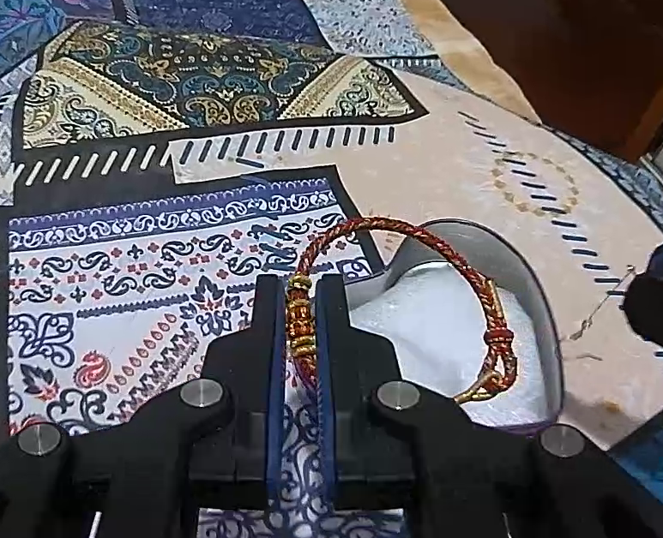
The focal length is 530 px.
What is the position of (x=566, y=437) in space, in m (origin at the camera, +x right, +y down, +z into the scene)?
(0.036, 0.028, 0.074)

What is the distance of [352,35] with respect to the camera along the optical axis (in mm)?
537

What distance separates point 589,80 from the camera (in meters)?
1.60

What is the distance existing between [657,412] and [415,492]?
18.2cm

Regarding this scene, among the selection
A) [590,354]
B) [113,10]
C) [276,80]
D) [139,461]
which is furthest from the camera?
[113,10]

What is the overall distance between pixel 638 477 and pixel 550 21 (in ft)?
6.73

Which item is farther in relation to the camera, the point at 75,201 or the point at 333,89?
the point at 333,89

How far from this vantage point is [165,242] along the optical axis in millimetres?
236

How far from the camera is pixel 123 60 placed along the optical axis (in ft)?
0.90

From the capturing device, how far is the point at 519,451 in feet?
0.25

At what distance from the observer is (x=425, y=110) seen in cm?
31.8

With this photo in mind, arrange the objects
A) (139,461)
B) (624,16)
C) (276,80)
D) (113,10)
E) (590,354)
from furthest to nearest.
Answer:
(624,16) > (113,10) > (276,80) > (590,354) > (139,461)

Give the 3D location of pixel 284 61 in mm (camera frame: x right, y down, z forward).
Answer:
(-30, -133, 320)

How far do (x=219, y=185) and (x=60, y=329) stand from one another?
10.6 centimetres

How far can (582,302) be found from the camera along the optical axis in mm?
234

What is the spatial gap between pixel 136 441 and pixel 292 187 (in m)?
0.21

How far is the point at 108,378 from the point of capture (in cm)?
19.6

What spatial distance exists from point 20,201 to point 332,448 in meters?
0.22

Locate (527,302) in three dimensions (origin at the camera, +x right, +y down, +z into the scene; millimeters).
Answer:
(79, 16, 203)

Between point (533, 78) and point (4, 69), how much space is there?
1.58 m

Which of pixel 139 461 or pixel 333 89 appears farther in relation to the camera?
pixel 333 89

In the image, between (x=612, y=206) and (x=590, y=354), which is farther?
(x=612, y=206)

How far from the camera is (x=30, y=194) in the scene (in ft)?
0.74
